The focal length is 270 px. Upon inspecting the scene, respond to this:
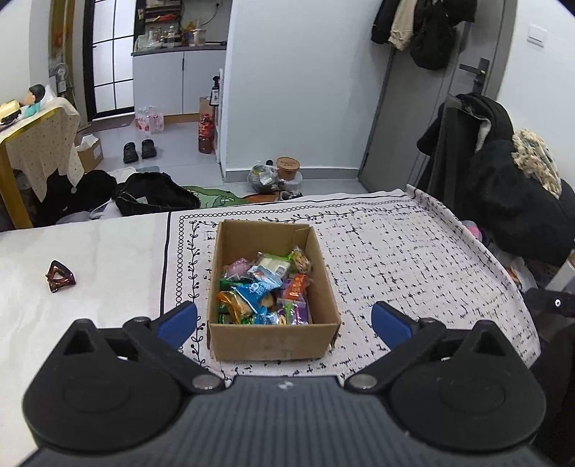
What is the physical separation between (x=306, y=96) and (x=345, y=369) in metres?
1.38

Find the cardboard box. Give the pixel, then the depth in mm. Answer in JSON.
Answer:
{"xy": [273, 345], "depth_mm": 295}

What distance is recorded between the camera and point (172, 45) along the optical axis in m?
1.73

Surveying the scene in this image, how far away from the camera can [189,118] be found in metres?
2.19

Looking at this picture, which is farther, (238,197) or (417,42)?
(238,197)

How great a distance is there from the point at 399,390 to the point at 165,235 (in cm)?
51.9

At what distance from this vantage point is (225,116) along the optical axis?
1307 millimetres

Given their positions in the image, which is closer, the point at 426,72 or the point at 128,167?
the point at 426,72

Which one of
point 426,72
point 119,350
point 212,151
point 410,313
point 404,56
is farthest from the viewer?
point 212,151

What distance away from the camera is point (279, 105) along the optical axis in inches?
51.76

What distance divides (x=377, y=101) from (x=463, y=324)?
144.1cm

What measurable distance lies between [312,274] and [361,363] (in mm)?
152

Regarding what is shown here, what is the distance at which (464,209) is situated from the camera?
59.8cm

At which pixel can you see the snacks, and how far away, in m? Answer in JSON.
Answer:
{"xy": [264, 287], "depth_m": 0.349}

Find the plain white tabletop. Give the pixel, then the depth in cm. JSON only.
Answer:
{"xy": [90, 252], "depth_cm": 43.0}

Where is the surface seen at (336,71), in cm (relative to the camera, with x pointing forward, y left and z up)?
(123.9, -28.1, 92.2)

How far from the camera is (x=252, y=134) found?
1395 mm

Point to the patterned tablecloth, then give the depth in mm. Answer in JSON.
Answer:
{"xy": [395, 259], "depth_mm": 520}

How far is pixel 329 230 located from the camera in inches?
22.30

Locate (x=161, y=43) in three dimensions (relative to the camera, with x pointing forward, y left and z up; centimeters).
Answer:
(169.1, 109.5, 173.4)

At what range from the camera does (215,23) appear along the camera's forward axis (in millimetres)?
1936
